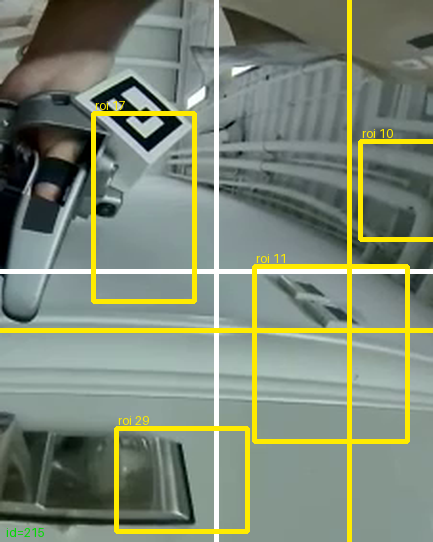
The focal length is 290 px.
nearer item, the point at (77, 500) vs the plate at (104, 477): the point at (77, 500)
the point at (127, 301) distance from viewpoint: 43 cm
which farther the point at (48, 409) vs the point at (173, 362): the point at (173, 362)
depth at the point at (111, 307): 40 cm
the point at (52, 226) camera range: 17 cm
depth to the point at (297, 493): 19 cm
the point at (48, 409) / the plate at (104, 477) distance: 9 cm
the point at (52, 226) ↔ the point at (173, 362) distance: 18 cm
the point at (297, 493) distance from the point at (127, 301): 34 cm
